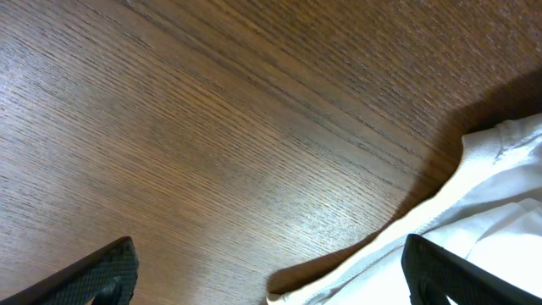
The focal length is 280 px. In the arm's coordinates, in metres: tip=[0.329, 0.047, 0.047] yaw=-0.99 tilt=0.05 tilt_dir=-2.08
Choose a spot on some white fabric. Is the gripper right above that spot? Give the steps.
White fabric: pixel (480, 219)
Spot straight below the gripper: (268, 164)
Gap right in the image ≈ 0.122 m
Gap up in the image ≈ -0.031 m
Image right, in the arm's axes = (cos(yaw), sin(yaw)) = (cos(-0.99), sin(-0.99)) = (0.549, -0.836)
Image up, in the arm's axes = (-sin(yaw), cos(yaw)) = (0.836, 0.549)
Move = gap right × image right + gap up × image up = 0.122 × (0.549, -0.836) + (-0.031) × (0.836, 0.549) = (0.041, -0.119) m
Goal = tip + move = (0.329, 0.047) + (0.041, -0.119) = (0.370, -0.072) m
Length of the move = √(0.041² + (-0.119)²) = 0.126 m
Lined up (within 0.02 m)? 0.126 ≥ 0.02, so no
